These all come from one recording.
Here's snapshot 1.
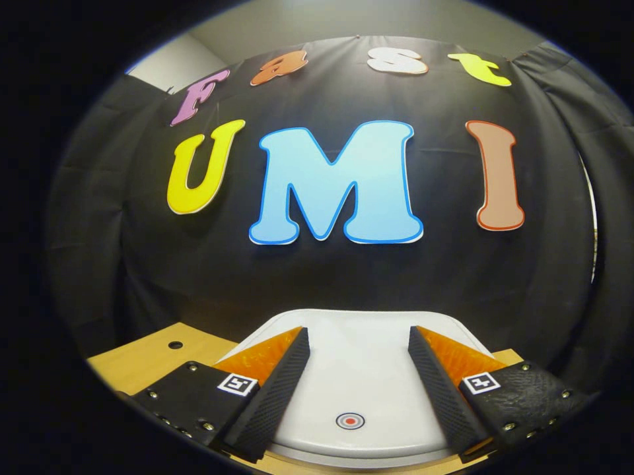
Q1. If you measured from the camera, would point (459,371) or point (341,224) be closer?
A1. point (459,371)

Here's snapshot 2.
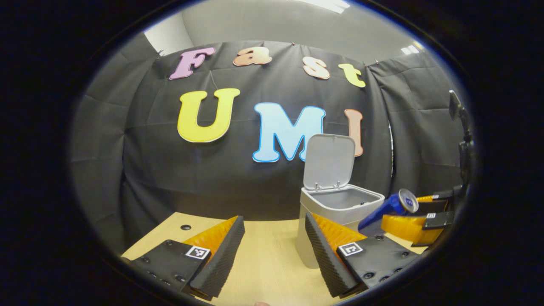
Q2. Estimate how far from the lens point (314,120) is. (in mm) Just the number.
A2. 742

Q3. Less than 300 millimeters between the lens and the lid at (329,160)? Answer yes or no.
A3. No

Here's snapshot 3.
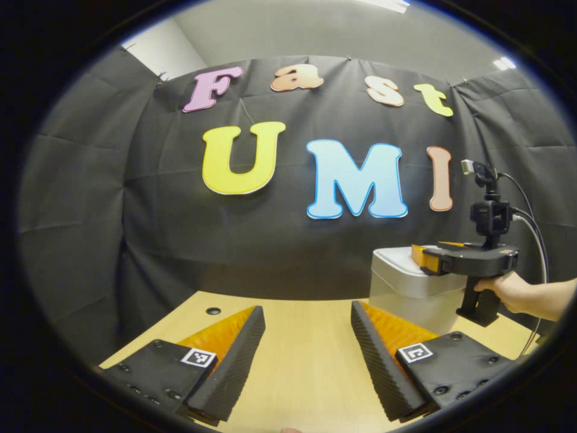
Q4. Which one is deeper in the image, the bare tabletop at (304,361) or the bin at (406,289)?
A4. bare tabletop

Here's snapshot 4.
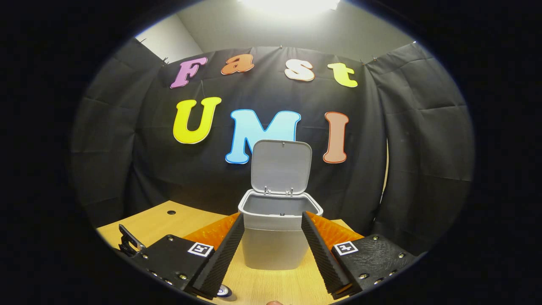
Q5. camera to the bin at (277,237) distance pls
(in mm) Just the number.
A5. 261

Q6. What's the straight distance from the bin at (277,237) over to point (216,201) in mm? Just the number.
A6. 528

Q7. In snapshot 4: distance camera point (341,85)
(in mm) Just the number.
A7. 636

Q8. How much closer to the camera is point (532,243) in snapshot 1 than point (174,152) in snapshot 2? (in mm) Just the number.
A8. 362

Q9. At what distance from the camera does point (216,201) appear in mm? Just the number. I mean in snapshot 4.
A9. 670

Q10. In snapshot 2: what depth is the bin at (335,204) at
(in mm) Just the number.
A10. 474

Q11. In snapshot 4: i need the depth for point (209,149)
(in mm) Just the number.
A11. 641

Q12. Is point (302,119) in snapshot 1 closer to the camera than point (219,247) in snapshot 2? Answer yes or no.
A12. No

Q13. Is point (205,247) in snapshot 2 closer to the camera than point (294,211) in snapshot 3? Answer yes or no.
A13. Yes

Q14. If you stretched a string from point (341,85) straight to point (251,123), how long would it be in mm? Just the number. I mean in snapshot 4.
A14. 608

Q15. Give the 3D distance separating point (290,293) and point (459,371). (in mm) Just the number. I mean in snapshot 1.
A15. 408

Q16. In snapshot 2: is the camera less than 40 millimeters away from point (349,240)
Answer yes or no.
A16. No

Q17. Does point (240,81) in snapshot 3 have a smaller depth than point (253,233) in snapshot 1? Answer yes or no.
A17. No

